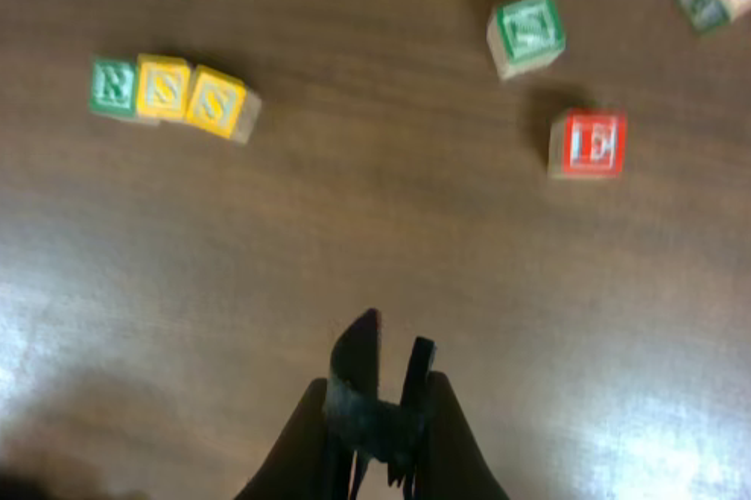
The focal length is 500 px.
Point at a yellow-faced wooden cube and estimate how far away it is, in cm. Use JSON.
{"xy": [163, 72], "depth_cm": 29.0}
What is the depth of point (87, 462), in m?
0.346
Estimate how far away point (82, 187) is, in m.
0.335
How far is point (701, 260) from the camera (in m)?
0.284
